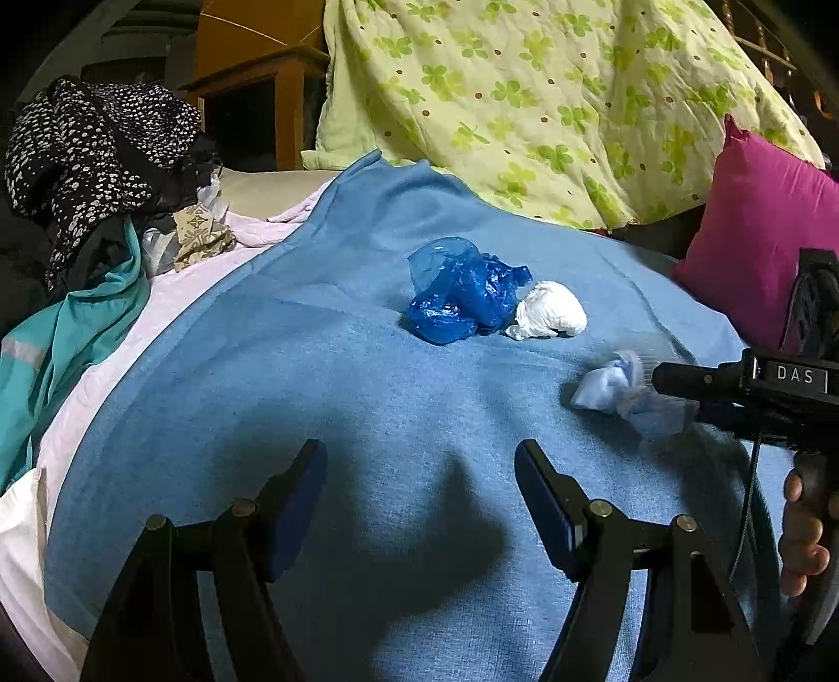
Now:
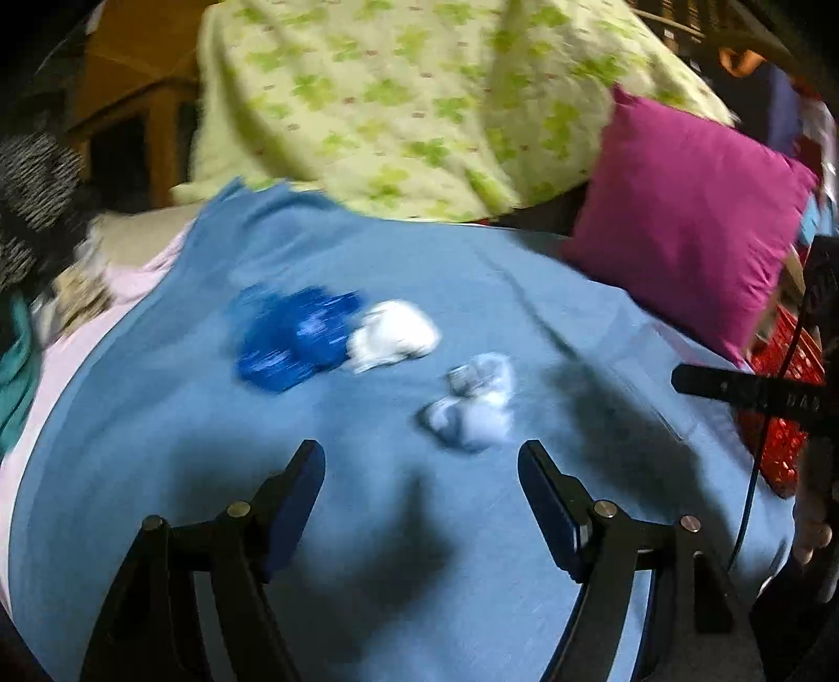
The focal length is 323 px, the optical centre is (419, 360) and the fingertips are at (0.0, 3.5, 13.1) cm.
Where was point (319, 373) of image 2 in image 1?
[480, 334]
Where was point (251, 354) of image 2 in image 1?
[427, 301]
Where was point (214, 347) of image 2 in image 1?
[369, 295]
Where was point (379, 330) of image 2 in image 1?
[539, 304]
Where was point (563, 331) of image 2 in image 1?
[680, 339]
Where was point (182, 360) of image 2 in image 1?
[332, 302]
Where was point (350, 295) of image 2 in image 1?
[521, 267]
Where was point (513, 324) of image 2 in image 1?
[641, 325]
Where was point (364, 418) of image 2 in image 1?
[524, 381]
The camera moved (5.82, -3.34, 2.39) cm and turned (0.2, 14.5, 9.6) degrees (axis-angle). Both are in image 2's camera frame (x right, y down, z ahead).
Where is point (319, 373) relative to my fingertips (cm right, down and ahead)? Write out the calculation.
In image 1: (480, 334)
Lens distortion: small
With the camera's turn undone = (480, 334) rotated by (-0.2, -14.5, -9.6) degrees = (393, 333)
Parallax in x = 393 - 319 = 74 px
Pixels from centre = 393 - 419 = -26 px
Depth = (focal length * move right - pixels from centre * move ahead) / parallax = (323 * 5.82 - (-26) * 2.39) / 74 = (1879.86 - (-62.14)) / 74 = 1942 / 74 = 26.2 cm
Right of the camera: about -8.4 cm
Down from the camera: about 1.1 cm
Offset = (right, down, depth) - fingertips = (-8.4, 1.1, 26.2) - (0.0, 3.5, 13.1) = (-8.4, -2.4, 13.1) cm
Between the fingers? no
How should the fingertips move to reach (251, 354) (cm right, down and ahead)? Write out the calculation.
In image 1: (427, 301)
Lens distortion: too large to triangulate
Depth: about 20.6 cm
Right of the camera: about -11.8 cm
Down from the camera: about -0.5 cm
Offset = (right, down, depth) - fingertips = (-11.8, -0.5, 20.6) - (0.0, 3.5, 13.1) = (-11.8, -4.0, 7.5) cm
Between the fingers? no
